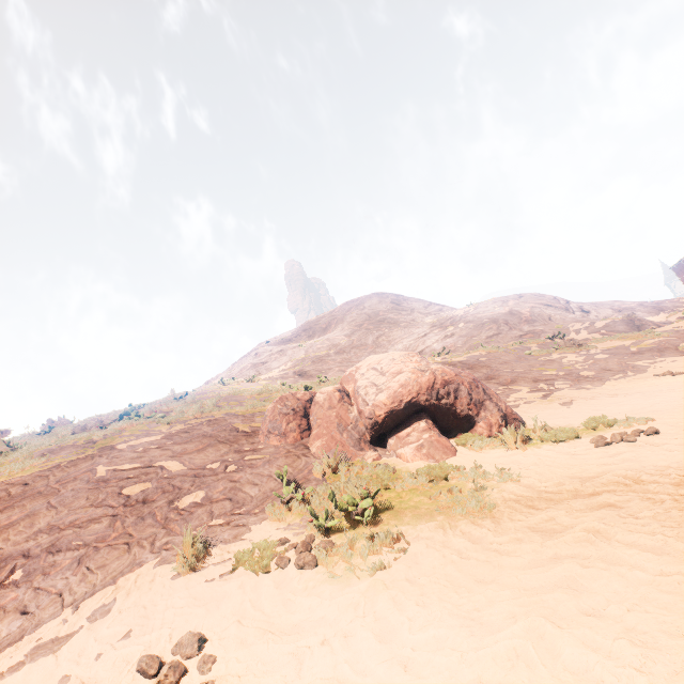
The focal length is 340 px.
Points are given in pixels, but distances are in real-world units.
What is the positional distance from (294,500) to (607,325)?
21.7 meters

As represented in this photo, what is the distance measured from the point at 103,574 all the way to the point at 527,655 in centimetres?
492

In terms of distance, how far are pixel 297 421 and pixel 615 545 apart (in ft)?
20.5

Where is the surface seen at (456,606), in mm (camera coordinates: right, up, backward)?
(845, -1946, -2516)

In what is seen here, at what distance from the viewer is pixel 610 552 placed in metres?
2.55

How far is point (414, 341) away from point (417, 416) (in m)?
21.2

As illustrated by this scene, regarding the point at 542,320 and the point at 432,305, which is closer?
the point at 542,320

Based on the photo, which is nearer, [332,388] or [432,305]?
[332,388]

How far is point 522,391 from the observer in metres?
10.1

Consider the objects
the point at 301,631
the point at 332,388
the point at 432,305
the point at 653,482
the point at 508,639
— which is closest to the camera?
the point at 508,639

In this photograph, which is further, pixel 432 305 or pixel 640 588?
pixel 432 305

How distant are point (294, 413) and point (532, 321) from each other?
21821 millimetres

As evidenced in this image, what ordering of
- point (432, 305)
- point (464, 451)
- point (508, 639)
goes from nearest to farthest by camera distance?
point (508, 639) < point (464, 451) < point (432, 305)

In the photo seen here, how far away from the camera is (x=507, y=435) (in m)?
5.84

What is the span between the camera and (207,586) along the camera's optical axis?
372 cm

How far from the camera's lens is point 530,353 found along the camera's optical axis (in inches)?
639

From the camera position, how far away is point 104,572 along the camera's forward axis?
4387 millimetres

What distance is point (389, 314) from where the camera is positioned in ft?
132

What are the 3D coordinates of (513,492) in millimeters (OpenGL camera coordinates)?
(2139, -1873, -4266)

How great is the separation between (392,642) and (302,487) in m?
3.64

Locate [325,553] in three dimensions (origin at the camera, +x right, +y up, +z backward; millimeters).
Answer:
(-186, -2364, -3830)

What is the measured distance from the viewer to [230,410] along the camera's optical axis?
10.6 meters

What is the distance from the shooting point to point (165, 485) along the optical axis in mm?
6016
